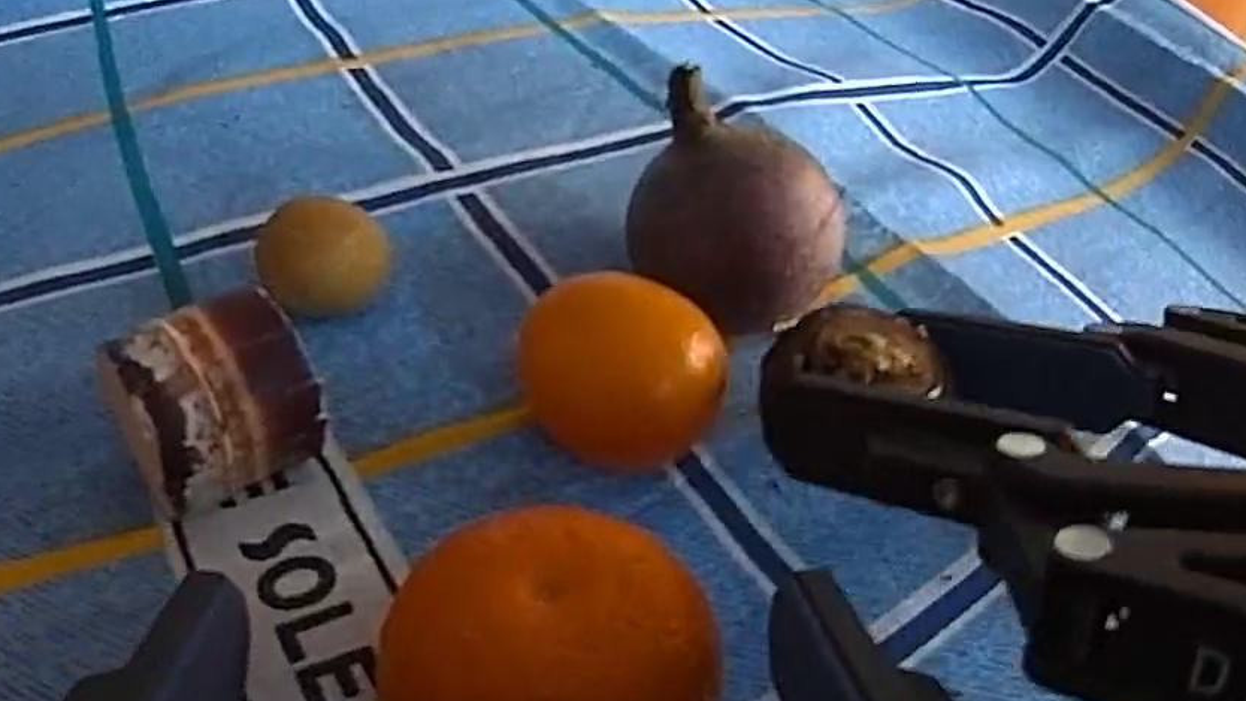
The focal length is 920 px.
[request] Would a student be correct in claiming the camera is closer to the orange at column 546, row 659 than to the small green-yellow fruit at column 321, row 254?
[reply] yes
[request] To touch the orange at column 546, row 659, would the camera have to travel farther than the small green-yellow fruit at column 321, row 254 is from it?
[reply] no
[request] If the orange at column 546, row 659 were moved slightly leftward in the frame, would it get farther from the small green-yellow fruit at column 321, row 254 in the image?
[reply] no
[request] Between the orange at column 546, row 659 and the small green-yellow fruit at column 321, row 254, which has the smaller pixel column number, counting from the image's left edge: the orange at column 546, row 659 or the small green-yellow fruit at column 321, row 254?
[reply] the small green-yellow fruit
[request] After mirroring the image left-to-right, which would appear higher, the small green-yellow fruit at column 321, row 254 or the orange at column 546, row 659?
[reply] the small green-yellow fruit
